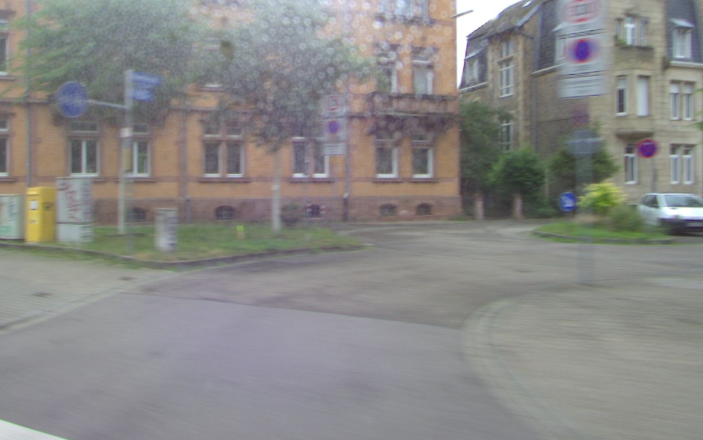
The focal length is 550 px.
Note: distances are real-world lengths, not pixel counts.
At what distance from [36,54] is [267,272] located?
7570 mm

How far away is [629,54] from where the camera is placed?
3171 centimetres

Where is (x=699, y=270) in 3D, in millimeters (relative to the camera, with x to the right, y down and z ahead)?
(6553, 899, 11362)

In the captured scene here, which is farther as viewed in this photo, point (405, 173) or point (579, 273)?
point (405, 173)

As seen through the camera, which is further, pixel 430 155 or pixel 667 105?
pixel 667 105

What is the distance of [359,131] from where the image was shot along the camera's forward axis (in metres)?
25.5

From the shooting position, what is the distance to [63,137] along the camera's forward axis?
20084 millimetres

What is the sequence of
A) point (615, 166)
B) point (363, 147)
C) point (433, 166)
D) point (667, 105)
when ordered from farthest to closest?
point (667, 105) → point (615, 166) → point (433, 166) → point (363, 147)

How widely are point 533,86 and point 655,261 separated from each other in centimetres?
2408

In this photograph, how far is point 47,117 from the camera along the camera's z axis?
19.8 meters

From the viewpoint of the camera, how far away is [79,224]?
11.5m

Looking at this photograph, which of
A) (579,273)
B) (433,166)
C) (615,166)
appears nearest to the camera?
(579,273)

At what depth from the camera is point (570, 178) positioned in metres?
31.7

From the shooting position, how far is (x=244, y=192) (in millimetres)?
23443

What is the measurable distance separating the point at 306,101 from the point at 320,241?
3.37 m

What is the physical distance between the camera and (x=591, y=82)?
883cm

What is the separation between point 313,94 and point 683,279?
31.7ft

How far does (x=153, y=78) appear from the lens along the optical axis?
35.2 feet

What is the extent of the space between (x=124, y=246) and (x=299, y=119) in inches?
239

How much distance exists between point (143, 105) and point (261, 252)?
4.94 m

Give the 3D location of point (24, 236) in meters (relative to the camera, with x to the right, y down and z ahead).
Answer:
(-7.79, 0.41, 12.39)

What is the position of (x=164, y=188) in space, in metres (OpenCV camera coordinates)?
(-7.67, -1.21, 21.82)

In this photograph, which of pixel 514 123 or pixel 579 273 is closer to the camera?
pixel 579 273
